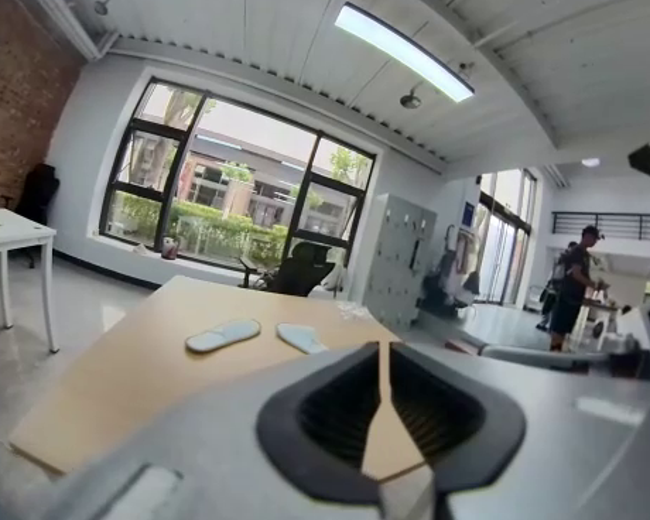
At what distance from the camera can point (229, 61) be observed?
1894 millimetres

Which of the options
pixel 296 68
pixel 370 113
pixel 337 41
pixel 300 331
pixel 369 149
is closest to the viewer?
pixel 300 331

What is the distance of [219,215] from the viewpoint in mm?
2702

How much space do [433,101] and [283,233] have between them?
2.499 meters

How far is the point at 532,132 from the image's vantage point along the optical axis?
4.412ft

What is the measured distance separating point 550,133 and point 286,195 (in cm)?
325.4

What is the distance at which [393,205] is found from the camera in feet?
8.015

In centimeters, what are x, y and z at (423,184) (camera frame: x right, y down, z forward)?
(154.0, -121.3, 298.6)

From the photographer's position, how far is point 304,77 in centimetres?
199.1

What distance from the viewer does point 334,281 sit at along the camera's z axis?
9.531ft

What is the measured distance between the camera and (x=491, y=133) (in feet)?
5.722

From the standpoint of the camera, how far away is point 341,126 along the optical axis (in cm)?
249.2

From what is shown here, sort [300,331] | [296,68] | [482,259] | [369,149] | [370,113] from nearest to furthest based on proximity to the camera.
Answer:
[300,331], [296,68], [370,113], [369,149], [482,259]

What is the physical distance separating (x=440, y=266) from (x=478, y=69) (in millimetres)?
2722

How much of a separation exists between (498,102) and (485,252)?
343.8 centimetres

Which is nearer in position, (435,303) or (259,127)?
(259,127)

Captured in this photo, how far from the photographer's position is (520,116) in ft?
4.113

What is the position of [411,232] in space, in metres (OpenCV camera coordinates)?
(1.121, -0.352, 2.568)

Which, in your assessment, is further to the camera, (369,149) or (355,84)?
(369,149)

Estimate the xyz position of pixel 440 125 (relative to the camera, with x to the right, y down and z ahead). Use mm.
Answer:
(1361, -1682, 2037)

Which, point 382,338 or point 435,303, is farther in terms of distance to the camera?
point 435,303

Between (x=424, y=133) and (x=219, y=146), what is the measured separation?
9.023 ft

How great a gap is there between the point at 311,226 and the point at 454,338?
8.410ft
